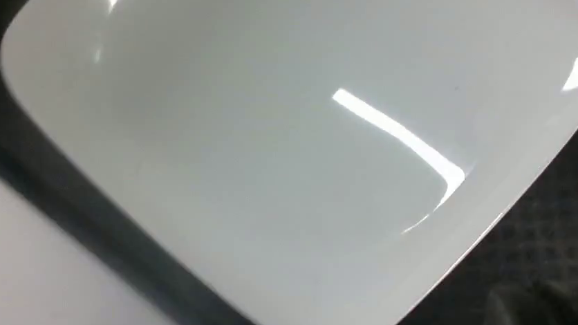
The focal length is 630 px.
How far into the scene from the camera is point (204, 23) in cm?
32.7

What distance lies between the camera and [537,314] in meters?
0.096

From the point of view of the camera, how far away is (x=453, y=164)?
319 millimetres

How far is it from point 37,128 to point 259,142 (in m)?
0.113

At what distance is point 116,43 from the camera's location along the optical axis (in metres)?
0.324

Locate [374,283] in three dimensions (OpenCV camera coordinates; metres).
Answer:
(0.042, 0.059, 0.305)

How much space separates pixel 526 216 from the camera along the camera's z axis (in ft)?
1.061

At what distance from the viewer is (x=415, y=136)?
322 millimetres

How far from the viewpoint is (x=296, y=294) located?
0.308 metres

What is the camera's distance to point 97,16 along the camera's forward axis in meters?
0.323

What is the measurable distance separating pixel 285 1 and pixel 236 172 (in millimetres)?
93

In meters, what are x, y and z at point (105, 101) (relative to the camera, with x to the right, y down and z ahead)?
(-0.093, -0.031, 0.320)

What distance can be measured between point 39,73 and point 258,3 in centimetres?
11.6

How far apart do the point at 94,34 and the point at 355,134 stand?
142 millimetres

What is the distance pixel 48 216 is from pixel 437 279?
195mm

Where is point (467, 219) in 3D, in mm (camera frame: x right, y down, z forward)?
(88, 28, 308)

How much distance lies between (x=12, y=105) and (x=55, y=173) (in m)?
0.041

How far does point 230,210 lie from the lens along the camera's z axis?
31.5 cm
